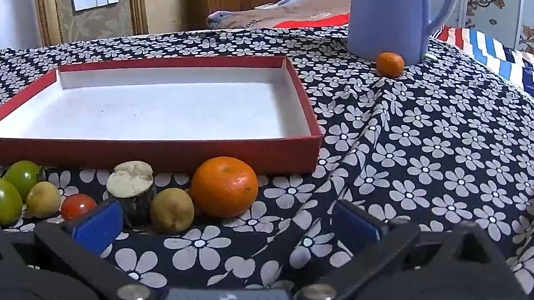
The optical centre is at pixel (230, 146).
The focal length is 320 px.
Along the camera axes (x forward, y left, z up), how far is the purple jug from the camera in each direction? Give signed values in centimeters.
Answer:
[45.5, -27.2, 17.5]
